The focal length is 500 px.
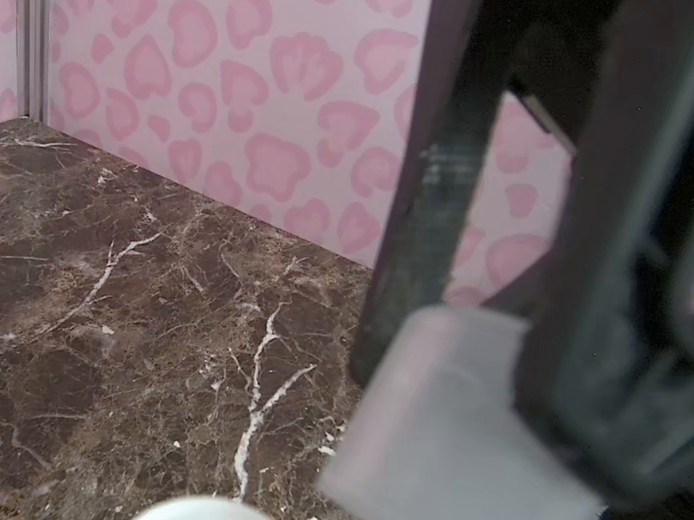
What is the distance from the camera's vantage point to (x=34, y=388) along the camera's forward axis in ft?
0.981

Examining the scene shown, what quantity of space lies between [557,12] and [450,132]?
1.15 inches

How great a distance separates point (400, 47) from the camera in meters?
0.614

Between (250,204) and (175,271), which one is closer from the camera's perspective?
(175,271)

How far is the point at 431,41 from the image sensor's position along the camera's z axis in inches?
3.74

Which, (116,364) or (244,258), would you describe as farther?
(244,258)

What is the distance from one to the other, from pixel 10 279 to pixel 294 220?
39.2cm

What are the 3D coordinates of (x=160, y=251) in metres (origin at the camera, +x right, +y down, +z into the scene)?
(-0.192, -0.010, 0.497)

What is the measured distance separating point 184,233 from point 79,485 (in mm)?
324

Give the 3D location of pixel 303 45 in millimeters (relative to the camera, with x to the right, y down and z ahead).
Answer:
(-59, -230, 626)

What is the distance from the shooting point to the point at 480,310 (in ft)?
0.191

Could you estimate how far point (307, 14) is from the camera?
615 millimetres

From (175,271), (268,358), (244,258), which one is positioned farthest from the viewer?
(244,258)

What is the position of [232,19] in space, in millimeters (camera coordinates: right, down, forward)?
(-142, -268, 627)

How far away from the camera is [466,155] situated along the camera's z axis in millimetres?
85

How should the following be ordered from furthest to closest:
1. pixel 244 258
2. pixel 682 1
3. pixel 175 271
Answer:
pixel 244 258 > pixel 175 271 > pixel 682 1

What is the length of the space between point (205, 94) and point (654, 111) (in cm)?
67.1

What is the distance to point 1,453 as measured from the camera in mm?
253

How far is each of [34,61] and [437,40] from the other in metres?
0.751

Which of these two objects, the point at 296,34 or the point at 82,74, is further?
the point at 82,74

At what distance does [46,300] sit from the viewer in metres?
0.374

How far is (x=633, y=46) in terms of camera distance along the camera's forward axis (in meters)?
0.057

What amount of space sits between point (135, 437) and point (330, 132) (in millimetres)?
446
